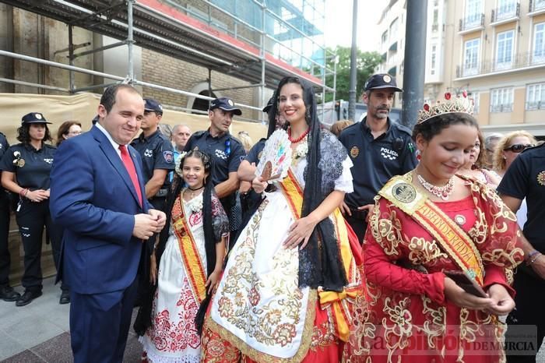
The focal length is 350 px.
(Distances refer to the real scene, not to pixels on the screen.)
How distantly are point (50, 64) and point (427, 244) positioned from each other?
5.31 meters

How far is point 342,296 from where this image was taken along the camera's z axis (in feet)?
6.86

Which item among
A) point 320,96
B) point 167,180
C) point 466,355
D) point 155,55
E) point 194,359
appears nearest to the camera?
point 466,355

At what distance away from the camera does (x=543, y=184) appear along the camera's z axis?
2.16 m

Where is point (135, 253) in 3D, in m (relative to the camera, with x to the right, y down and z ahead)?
(-0.85, 0.45, 2.16)

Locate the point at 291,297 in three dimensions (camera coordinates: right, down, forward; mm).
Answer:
(109, 658, 1970)

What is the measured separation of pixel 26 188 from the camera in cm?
409

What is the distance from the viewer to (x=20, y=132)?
4.13m

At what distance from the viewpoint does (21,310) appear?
3.83 metres

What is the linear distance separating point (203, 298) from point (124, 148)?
1.23 meters

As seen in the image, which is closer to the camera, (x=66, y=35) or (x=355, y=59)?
(x=66, y=35)

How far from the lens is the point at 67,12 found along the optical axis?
611 centimetres

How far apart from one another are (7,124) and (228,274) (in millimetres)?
4164

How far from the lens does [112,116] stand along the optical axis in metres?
2.04

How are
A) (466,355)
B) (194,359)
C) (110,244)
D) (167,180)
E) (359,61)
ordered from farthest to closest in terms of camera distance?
(359,61)
(167,180)
(194,359)
(110,244)
(466,355)

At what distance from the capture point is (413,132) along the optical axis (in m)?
1.72

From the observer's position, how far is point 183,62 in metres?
9.95

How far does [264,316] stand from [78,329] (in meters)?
1.09

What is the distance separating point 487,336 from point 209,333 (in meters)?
1.55

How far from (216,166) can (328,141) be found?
64.2 inches

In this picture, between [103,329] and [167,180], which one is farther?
[167,180]

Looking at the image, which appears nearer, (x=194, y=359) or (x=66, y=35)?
(x=194, y=359)

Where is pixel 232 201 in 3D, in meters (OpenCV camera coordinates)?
(-0.44, 0.22, 3.82)
